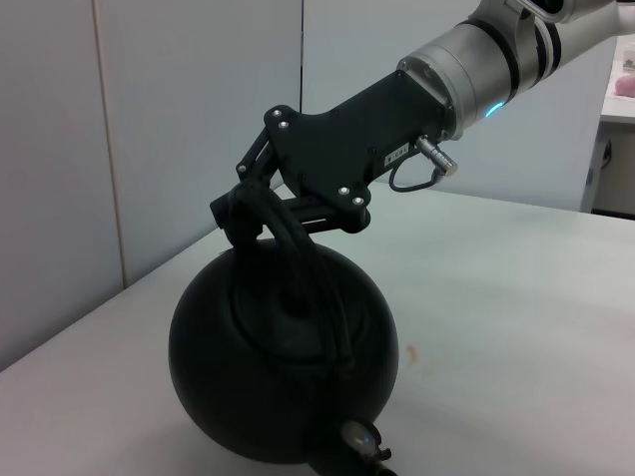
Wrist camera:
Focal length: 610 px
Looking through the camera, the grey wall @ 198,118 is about 65 cm away.
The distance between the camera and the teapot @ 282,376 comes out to 30 cm.
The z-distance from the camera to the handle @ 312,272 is 28 cm.
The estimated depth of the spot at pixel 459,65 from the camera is 34 cm.
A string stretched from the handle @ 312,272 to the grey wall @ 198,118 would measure 41 cm.
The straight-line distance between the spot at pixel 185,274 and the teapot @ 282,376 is 34 cm.
